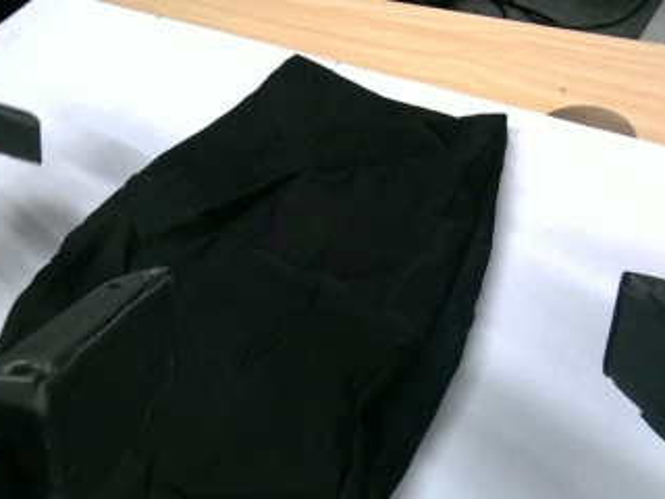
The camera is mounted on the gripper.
Q: the camera and point [150, 450] less than 10 cm apart?
A: No
Q: How far is the cloth at [318, 260] from where the picture was taken (centimeters)? Digits only.
A: 19.2
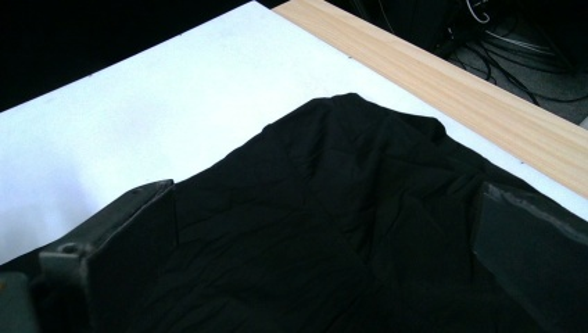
Q: the camera and the white board at [139, 118] less than 14 cm apart?
A: No
Q: How far is the wooden strip at [444, 77] from where the picture was taken (centimeters)? Digits only.
A: 34.4
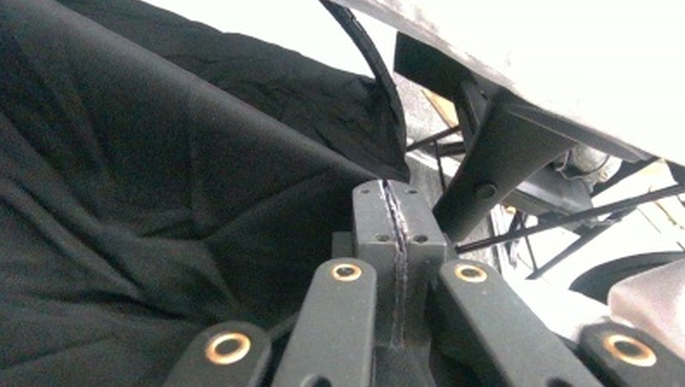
Q: the camera and the garment at [140, 196] less than 7 cm apart?
A: No
Q: How far is point [473, 277] from where the picture was taken (centimeters)? Digits only.
A: 7.4
